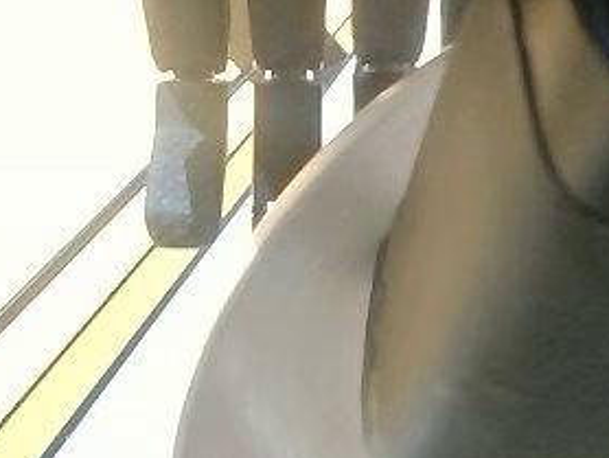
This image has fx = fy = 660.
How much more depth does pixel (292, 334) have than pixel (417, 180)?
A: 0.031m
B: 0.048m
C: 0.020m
A
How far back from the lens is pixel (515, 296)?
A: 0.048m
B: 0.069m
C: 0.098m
B
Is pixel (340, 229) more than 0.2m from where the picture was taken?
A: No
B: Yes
A
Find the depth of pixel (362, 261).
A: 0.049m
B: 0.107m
B
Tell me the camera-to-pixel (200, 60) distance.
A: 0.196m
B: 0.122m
B
